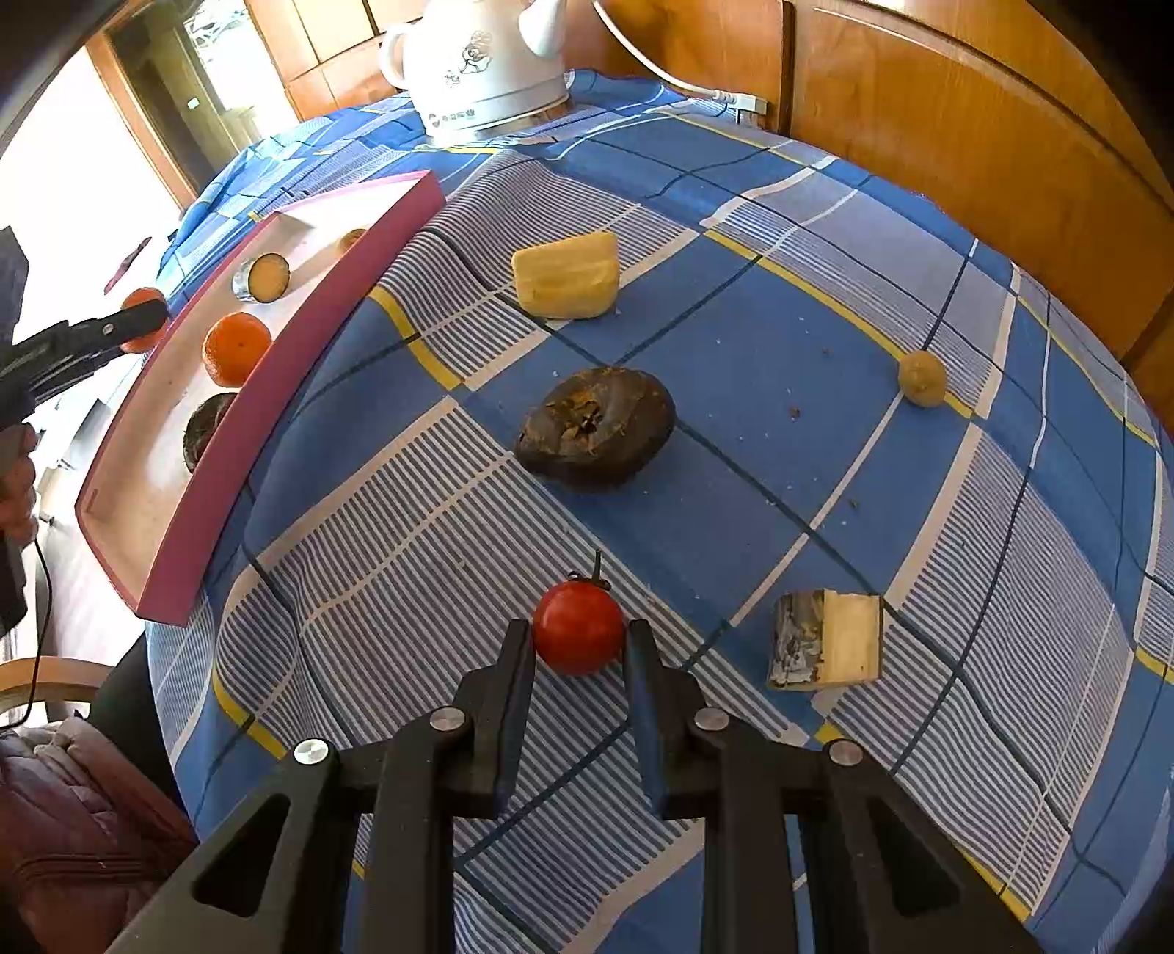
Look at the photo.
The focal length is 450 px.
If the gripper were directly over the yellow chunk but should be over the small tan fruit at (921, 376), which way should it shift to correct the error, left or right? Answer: right
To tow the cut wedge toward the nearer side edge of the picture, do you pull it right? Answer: yes
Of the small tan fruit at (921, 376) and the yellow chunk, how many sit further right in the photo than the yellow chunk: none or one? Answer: one
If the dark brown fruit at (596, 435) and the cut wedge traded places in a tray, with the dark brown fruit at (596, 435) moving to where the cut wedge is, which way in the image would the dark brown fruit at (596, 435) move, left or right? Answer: right
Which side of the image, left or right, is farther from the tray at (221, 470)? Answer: right
